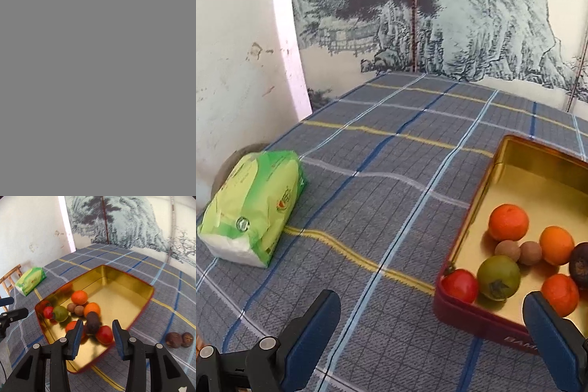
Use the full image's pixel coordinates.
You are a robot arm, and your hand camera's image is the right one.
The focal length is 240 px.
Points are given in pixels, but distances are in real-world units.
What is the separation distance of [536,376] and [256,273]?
28.1 cm

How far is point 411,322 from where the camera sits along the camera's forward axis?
0.574 ft

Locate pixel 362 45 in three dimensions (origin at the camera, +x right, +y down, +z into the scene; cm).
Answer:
(-12.1, -51.0, 71.2)

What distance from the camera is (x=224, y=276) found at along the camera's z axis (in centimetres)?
21.9

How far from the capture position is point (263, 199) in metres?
0.23

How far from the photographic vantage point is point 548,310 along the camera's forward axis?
72 mm

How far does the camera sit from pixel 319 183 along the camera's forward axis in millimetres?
313

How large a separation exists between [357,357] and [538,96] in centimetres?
75.3

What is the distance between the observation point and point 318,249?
21.7 centimetres

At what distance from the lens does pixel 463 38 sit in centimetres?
57.3

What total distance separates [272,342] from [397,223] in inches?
7.64

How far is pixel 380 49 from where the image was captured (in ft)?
2.29

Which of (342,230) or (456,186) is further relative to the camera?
(456,186)

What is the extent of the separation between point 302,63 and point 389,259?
943 mm

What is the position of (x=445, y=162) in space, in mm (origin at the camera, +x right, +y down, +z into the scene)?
(69, -44, 309)

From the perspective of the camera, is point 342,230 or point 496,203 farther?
point 496,203

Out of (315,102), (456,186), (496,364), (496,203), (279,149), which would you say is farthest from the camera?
(315,102)
